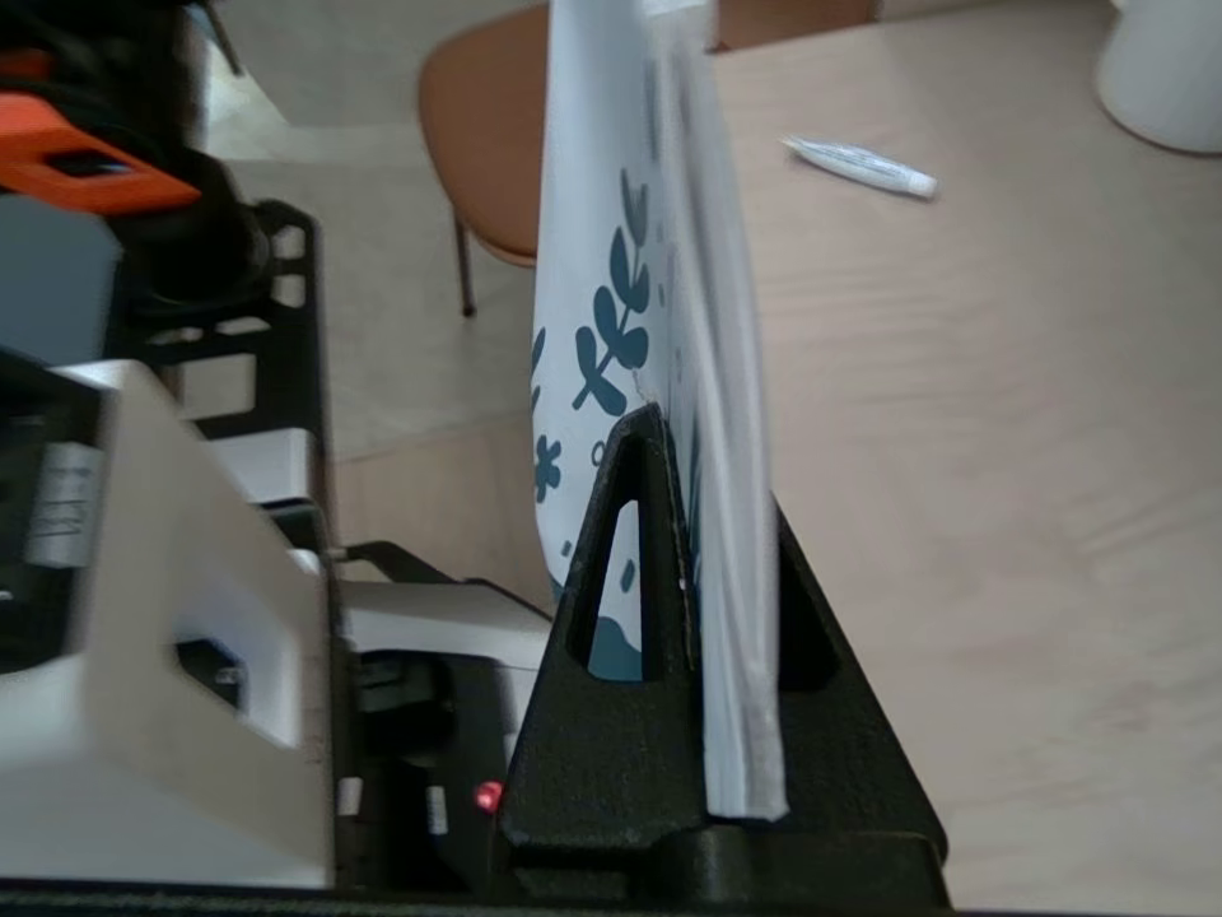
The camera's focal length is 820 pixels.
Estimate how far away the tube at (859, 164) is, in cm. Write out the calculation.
Actual size ~ 8.0 cm
Endpoints: (783, 141), (936, 189)
Size in pixels = sqrt((936 - 783)**2 + (189 - 141)**2) = 160 px
Distance = focal length * actual size / size in pixels = 820 * 8.0 / 160 = 41.0 cm
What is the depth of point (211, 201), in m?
0.545
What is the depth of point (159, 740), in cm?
27.0
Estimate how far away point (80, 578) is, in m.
0.240
